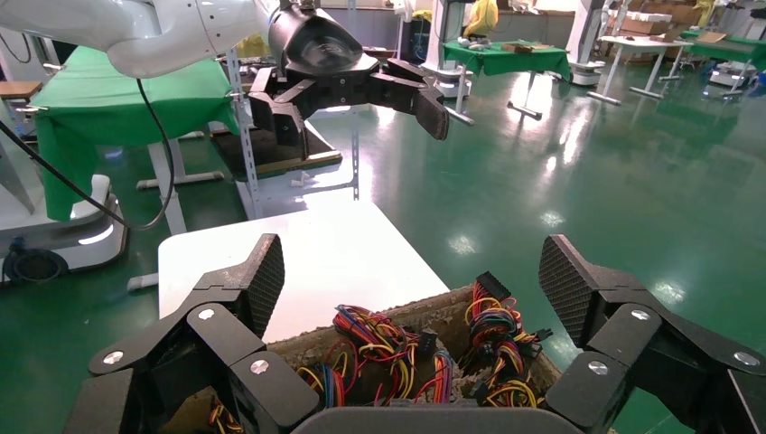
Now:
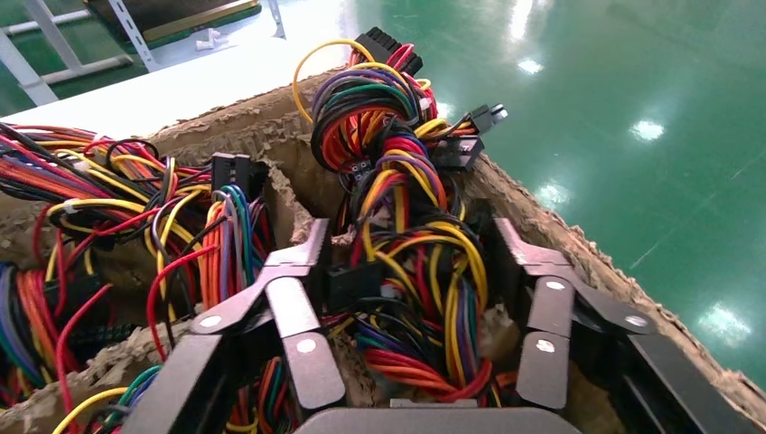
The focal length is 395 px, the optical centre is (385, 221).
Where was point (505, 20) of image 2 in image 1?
[530, 184]
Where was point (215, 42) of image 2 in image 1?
[305, 182]
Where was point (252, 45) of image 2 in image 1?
[352, 205]
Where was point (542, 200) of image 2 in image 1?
[561, 352]
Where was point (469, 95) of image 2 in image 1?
[499, 247]
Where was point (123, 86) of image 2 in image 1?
[260, 223]
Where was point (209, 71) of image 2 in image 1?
[321, 221]
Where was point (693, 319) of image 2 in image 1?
out of view
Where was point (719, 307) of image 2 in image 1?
out of view
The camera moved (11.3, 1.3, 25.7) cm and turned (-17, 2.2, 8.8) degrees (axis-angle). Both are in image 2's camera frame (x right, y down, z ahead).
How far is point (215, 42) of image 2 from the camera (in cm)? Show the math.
In image 1: (305, 182)
Lens distortion: small
Corrected for the turn = (305, 182) rotated by (17, -2.2, -8.8) degrees = (268, 71)
Disparity in x = 268 − 215 = 53 px
Pixels from centre = 268 − 385 = -117 px
Depth = (focal length × move right − pixels from centre × move ahead) ÷ disparity = (395 × 11.3 − (-117) × 25.7) ÷ 53 = (4463.5 − (-3006.9)) ÷ 53 = 7470.4 ÷ 53 = 141.0 cm
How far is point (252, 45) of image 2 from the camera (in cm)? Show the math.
In image 1: (352, 205)
Lens distortion: small
Corrected for the turn = (352, 205) rotated by (17, -2.2, -8.8) degrees = (323, 90)
Disparity in x = 323 − 252 = 71 px
Pixels from centre = 323 − 385 = -62 px
Depth = (focal length × move right − pixels from centre × move ahead) ÷ disparity = (395 × 11.3 − (-62) × 25.7) ÷ 71 = (4463.5 − (-1593.4)) ÷ 71 = 6056.9 ÷ 71 = 85.3 cm
